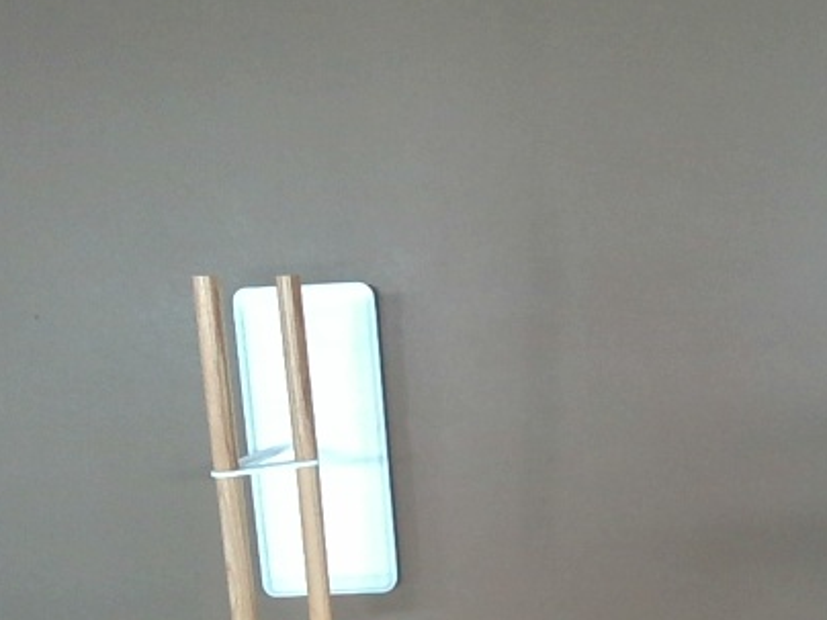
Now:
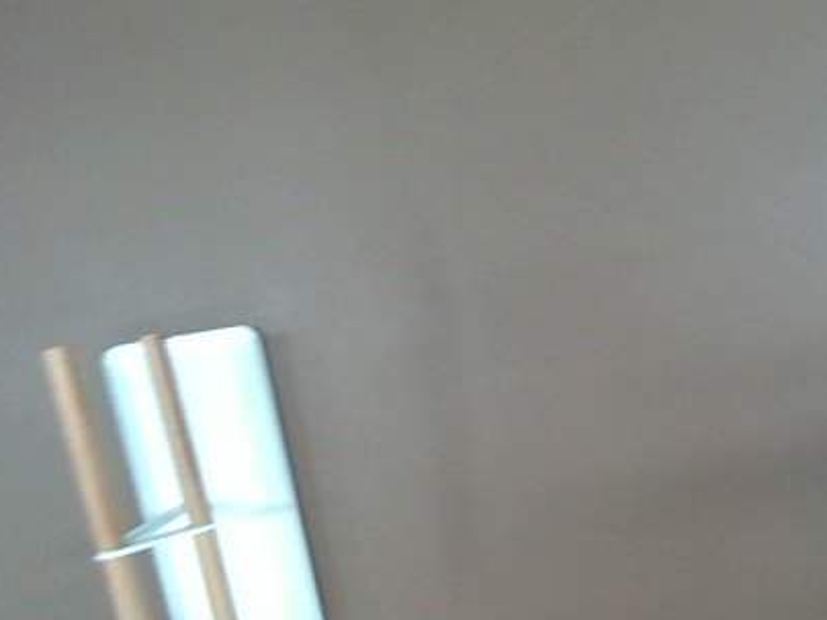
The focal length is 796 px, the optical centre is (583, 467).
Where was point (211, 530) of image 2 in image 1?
[315, 466]
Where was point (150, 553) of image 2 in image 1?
[247, 486]
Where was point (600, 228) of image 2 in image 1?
[713, 229]
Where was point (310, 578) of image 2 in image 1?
[391, 529]
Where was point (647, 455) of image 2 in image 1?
[729, 454]
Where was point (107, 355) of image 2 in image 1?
[238, 293]
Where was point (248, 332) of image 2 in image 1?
[365, 289]
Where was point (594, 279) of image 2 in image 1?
[700, 278]
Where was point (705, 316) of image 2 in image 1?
[803, 326]
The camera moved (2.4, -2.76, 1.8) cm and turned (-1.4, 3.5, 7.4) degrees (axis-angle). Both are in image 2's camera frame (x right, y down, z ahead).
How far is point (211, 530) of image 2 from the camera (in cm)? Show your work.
Same point in image 1: (315, 466)
Lens distortion: small
Corrected for the turn = (315, 466) rotated by (1.4, -3.5, -7.4) degrees = (261, 485)
Shift in x = 261 - 211 = 50 px
Pixels from centre = 261 - 583 = -322 px
Depth = (focal length * move right - pixels from centre * move ahead) / shift = (796 * 2.4 - (-322) * 1.8) / 50 = (1910.4 - (-579.6)) / 50 = 2490 / 50 = 49.8 cm
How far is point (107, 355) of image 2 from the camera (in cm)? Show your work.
Same point in image 1: (238, 293)
Lens distortion: small
Corrected for the turn = (238, 293) rotated by (1.4, -3.5, -7.4) degrees = (155, 318)
Shift in x = 155 - 107 = 48 px
Pixels from centre = 155 - 583 = -428 px
Depth = (focal length * move right - pixels from centre * move ahead) / shift = (796 * 2.4 - (-428) * 1.8) / 48 = (1910.4 - (-770.4)) / 48 = 2680.8 / 48 = 55.9 cm
